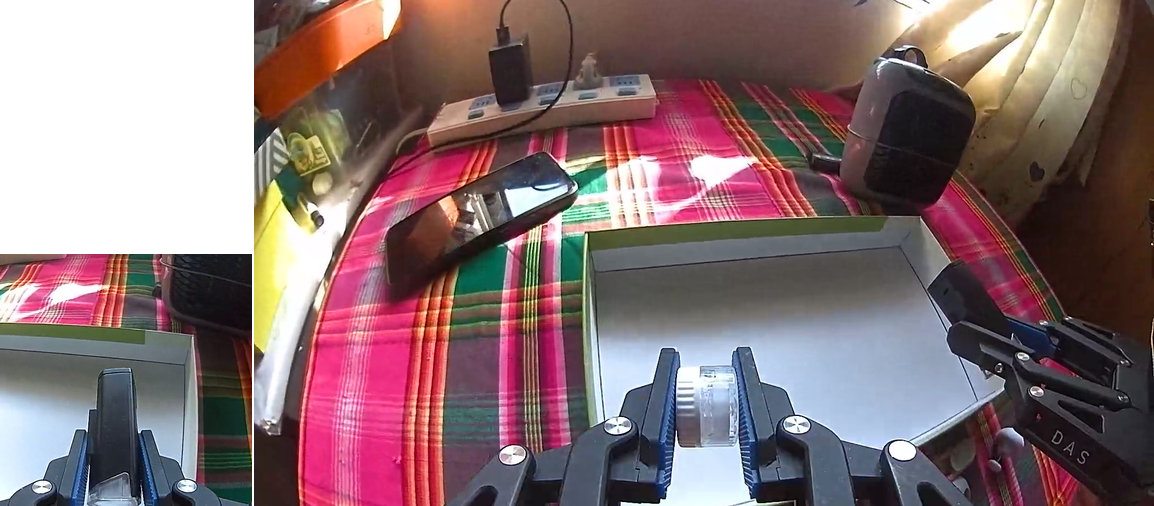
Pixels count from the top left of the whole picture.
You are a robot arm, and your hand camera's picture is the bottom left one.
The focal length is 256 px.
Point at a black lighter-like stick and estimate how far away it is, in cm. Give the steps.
Pixel: (115, 427)
Opposite edges: (87, 440), (137, 439)
Size in the image = sqrt((137 - 87)**2 + (440 - 439)**2) = 50 px
Actual size ~ 2.2 cm
Depth = focal length * actual size / size in the image = 256 * 2.2 / 50 = 11.3 cm
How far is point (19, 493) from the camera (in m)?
0.072
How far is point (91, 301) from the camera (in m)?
0.284
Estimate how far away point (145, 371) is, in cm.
21.1
